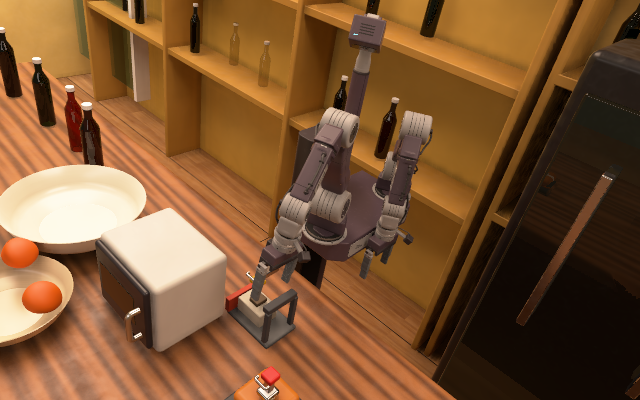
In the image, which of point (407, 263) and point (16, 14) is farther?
point (16, 14)

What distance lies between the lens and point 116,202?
1.71 metres

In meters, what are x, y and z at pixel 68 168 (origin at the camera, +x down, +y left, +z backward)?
(-0.114, 0.907, -1.693)

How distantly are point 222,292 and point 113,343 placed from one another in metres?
0.31

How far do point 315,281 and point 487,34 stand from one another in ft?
4.23

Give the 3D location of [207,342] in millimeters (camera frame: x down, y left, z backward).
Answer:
(397, 313, -1307)

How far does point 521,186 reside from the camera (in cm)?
206.2

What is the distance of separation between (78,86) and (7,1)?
847 mm

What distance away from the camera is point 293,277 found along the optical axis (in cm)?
157.1

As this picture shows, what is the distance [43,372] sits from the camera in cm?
115.9

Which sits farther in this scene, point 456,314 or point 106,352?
point 456,314

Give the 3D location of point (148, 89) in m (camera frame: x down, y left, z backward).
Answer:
(-0.938, 1.456, -3.985)

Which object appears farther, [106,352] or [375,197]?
[375,197]

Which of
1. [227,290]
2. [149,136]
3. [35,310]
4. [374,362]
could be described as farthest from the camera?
[149,136]

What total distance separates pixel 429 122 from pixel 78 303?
1141 millimetres

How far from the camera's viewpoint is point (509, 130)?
5.818ft

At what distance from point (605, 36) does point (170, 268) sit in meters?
1.71

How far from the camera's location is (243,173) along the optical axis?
3566 millimetres

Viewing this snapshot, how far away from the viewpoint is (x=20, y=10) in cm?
399.5

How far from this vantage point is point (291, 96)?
2525 millimetres

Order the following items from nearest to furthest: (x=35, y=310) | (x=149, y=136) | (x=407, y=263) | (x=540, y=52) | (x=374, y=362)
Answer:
1. (x=35, y=310)
2. (x=374, y=362)
3. (x=540, y=52)
4. (x=407, y=263)
5. (x=149, y=136)

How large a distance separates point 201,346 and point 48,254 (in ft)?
1.99

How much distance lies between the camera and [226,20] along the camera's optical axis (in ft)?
10.23
